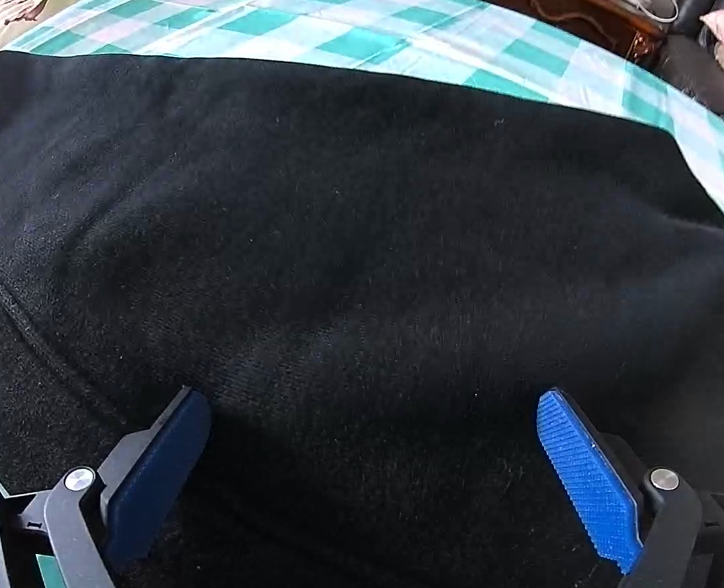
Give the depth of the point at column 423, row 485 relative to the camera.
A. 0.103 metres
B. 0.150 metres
A

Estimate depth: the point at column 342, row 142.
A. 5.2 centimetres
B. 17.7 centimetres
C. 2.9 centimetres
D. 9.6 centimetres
B

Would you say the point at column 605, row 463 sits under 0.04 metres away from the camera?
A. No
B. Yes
A

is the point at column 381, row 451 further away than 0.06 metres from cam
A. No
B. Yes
B

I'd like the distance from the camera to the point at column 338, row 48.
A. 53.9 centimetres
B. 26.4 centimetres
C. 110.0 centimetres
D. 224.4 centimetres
B

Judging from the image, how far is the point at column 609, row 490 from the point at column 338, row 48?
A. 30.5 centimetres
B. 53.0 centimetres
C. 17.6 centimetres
A

